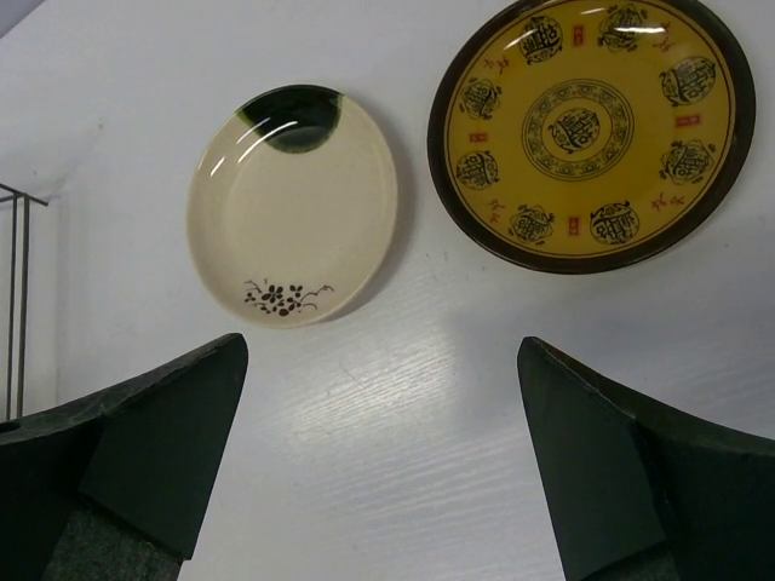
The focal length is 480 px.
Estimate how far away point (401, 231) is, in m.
0.278
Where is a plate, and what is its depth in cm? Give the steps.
Location: (590, 130)
Edges: (429, 136), (751, 136)
Size in the image = 751 - 429 = 322 px
Physical size ≈ 15.4 cm
Distance from the camera = focal length * physical size / size in the image = 480 * 15.4 / 322 = 23.0 cm
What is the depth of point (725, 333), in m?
0.218
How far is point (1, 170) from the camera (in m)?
0.412
